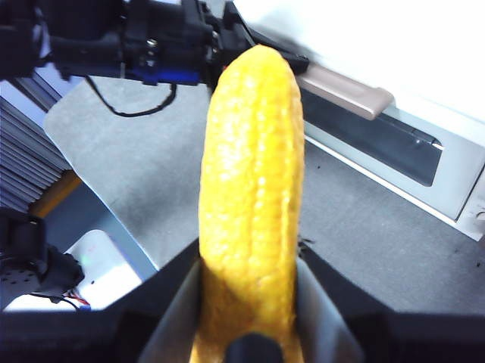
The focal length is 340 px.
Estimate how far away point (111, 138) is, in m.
0.63
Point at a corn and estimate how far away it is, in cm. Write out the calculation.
Location: (251, 205)
Edges: (198, 204), (300, 204)
Size in the image = 300 − 198 = 102 px
Physical size ≈ 3.2 cm
Distance from the camera = focal length × physical size / size in the image = 340 × 3.2 / 102 = 10.7 cm
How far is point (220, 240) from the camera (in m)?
0.10
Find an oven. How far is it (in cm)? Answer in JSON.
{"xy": [409, 144], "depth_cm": 32.3}
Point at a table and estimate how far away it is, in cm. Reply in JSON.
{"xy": [356, 242], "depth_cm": 41.5}
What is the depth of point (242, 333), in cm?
10.2
